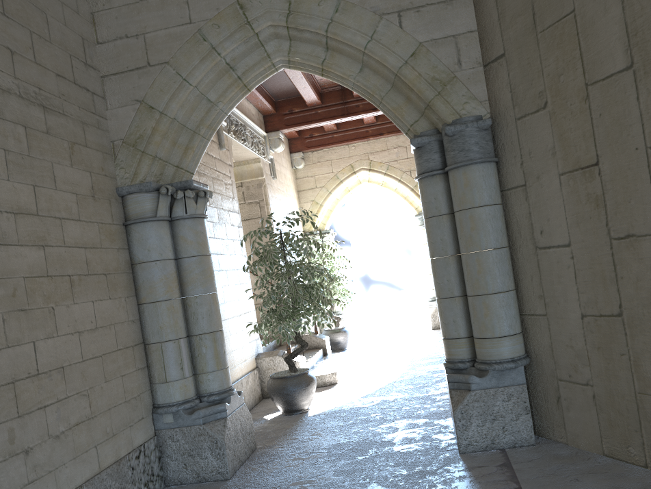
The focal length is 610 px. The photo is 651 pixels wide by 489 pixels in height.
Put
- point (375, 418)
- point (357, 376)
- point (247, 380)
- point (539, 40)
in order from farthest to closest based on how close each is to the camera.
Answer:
1. point (357, 376)
2. point (247, 380)
3. point (375, 418)
4. point (539, 40)

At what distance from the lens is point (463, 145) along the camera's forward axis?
3221 mm

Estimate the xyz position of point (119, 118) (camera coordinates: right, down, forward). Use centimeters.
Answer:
(-119, -72, 355)

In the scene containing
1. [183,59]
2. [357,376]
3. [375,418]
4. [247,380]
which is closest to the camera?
[183,59]

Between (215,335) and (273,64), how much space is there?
1637mm

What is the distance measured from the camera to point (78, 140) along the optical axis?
10.5 feet

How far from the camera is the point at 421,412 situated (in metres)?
4.19

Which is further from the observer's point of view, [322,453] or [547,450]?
[322,453]

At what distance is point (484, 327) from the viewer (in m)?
3.20

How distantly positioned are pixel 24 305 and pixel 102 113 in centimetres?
140

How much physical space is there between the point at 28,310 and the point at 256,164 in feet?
15.9

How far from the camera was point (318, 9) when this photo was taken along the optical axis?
339cm

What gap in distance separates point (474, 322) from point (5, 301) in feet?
7.38

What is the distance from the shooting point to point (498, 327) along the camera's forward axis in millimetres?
3164

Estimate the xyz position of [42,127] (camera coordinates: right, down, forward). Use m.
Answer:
(-1.33, -0.55, 2.89)

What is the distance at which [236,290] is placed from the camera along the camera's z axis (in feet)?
17.8

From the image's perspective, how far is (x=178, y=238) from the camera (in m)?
3.61

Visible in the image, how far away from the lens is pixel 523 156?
312cm

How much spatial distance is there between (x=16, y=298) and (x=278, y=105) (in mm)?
5629

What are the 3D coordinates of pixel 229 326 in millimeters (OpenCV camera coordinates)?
(-806, 686, 5067)

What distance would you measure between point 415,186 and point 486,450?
621 centimetres

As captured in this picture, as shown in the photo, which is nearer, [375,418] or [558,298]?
[558,298]

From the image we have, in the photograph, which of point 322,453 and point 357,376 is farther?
point 357,376
